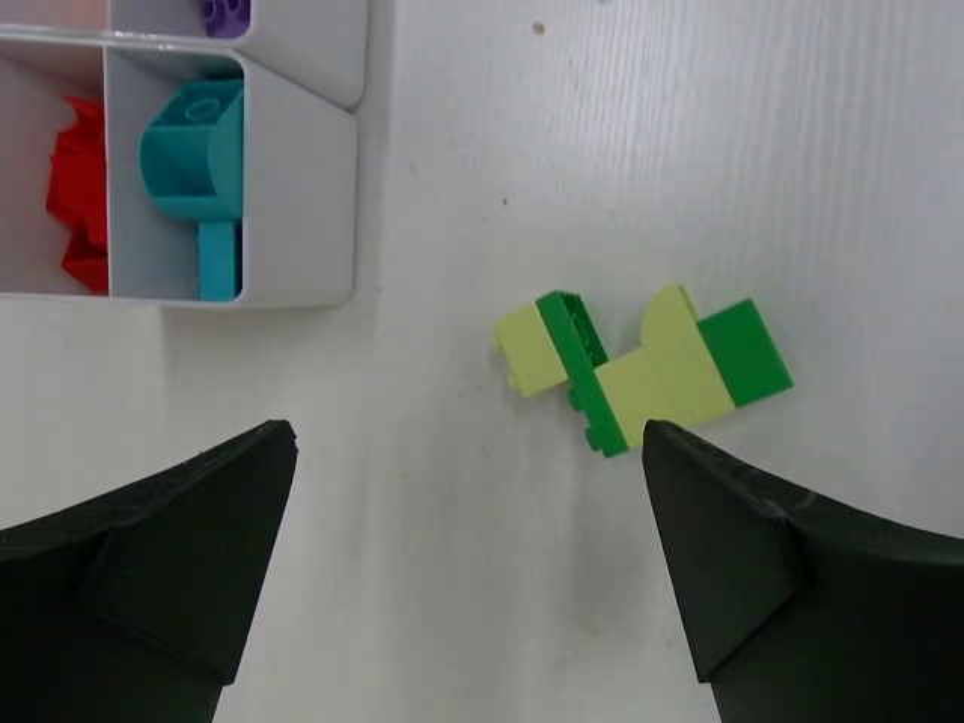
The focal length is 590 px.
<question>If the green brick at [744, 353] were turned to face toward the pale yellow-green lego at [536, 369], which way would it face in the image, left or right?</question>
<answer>left</answer>
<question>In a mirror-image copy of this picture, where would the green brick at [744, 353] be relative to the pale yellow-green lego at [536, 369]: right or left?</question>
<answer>left</answer>
